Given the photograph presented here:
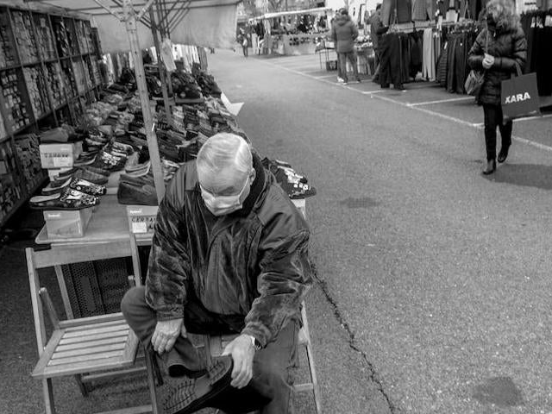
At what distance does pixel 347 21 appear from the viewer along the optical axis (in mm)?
17780

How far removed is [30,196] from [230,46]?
5429 mm

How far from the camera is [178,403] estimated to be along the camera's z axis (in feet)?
7.35

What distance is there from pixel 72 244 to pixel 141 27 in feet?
31.1

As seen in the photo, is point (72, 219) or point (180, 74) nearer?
point (72, 219)

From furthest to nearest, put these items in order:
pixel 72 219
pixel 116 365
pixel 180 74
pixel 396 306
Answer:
pixel 180 74 > pixel 396 306 > pixel 72 219 > pixel 116 365

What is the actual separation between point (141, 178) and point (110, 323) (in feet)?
3.11

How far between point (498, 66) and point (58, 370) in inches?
223

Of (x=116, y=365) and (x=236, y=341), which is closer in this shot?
(x=236, y=341)

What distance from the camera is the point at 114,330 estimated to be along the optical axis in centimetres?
308

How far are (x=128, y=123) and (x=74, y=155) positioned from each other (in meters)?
1.86

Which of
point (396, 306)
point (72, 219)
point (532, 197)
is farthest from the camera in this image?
point (532, 197)

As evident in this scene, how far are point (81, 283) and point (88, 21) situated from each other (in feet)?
33.9

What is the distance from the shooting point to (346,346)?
354 centimetres

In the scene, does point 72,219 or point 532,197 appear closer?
point 72,219

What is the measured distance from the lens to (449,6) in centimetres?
1477

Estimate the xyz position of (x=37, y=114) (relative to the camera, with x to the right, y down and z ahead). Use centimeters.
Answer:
(-336, -128, 777)

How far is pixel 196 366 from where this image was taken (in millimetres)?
2430

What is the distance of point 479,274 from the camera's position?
4299mm

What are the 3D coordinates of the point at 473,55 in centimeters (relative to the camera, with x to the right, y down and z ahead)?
(235, -178, 651)

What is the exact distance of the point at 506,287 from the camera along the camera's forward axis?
4060 mm

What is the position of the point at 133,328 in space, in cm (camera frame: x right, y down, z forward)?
(-66, 57, 248)

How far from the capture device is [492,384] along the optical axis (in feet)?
9.91
